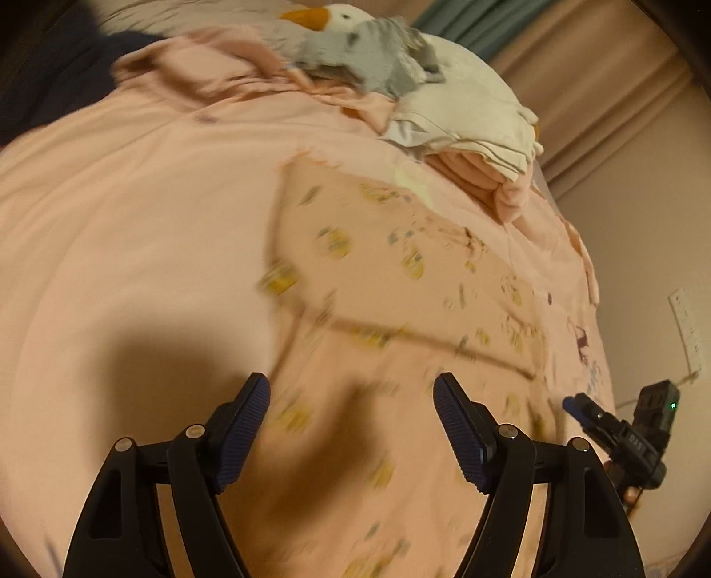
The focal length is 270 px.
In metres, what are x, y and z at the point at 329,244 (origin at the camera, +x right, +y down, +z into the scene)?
(-0.021, -0.048, 0.211)

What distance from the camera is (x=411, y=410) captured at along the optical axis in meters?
0.179

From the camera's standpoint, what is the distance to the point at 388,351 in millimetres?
192

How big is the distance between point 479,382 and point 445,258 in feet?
0.449

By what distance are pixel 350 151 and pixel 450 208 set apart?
0.164 metres

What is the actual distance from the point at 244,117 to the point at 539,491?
0.531 meters

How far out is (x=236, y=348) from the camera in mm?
142

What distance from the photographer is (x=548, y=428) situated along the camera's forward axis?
0.258 metres

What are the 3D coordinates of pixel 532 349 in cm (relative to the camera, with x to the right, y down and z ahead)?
(24.3, 6.0, 31.6)

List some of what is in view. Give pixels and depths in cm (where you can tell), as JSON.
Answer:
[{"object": "socket", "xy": [686, 329]}, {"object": "plush goose", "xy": [337, 17]}, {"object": "pink bedsheet", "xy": [133, 213], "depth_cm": 13.3}]

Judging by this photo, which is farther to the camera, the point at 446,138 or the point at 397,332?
the point at 446,138

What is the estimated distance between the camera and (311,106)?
12.17 inches

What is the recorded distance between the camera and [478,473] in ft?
0.214

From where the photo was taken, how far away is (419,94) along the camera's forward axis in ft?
1.121

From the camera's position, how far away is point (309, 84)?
0.315 metres

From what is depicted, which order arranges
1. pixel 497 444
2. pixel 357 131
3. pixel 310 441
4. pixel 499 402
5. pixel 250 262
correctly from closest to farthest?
pixel 497 444, pixel 310 441, pixel 250 262, pixel 499 402, pixel 357 131

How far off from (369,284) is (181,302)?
136mm

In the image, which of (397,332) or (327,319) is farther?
(397,332)
